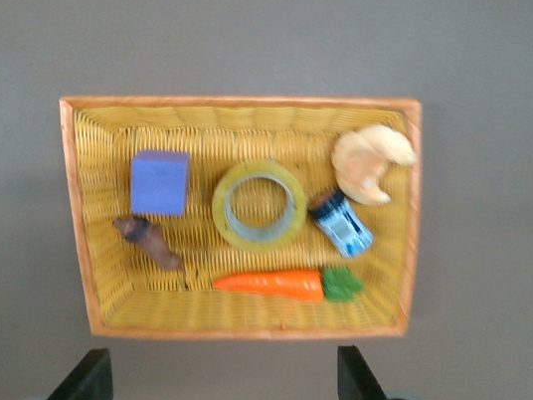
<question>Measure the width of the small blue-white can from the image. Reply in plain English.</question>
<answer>The small blue-white can is roughly 0.042 m across.</answer>
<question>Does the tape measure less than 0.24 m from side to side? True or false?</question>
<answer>true</answer>
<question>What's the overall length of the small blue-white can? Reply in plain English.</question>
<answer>The maximum extent of the small blue-white can is roughly 0.084 m.</answer>
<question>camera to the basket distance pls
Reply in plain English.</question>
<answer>The camera depth at the basket is 0.510 m.</answer>
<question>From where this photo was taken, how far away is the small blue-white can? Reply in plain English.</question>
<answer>The distance between the lens and the small blue-white can is 0.468 m.</answer>
